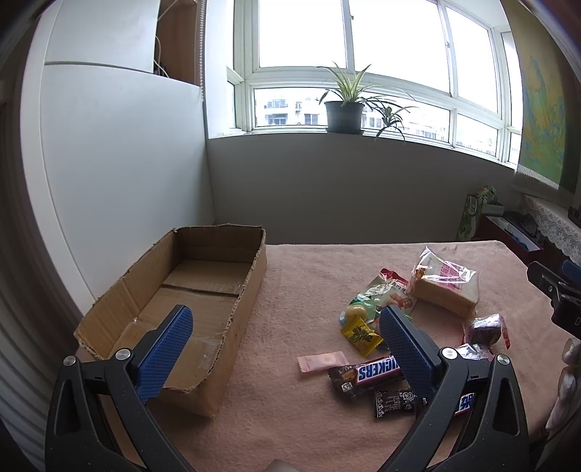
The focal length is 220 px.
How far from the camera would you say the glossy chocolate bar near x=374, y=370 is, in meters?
About 0.166m.
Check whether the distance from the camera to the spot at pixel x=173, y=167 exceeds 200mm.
yes
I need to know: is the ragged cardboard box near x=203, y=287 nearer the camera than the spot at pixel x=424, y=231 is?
yes
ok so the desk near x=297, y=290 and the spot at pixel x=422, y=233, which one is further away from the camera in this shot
The spot at pixel x=422, y=233 lies farther out.
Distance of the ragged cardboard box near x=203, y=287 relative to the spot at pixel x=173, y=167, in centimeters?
That's roughly 37.0cm.
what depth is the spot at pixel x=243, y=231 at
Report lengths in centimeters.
Depth: 33.2cm.
